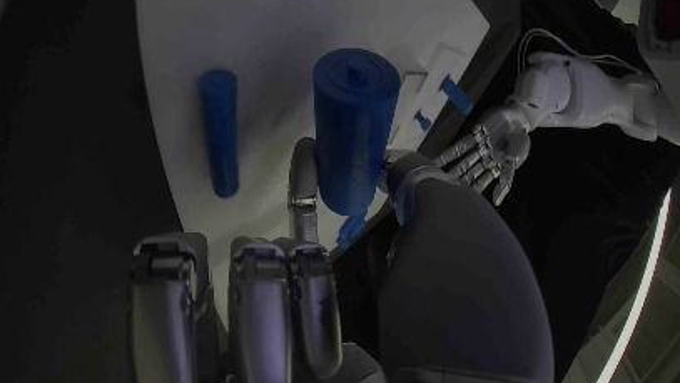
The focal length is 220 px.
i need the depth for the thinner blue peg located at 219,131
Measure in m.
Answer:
About 0.076 meters
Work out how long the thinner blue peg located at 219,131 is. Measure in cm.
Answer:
About 4.9 centimeters
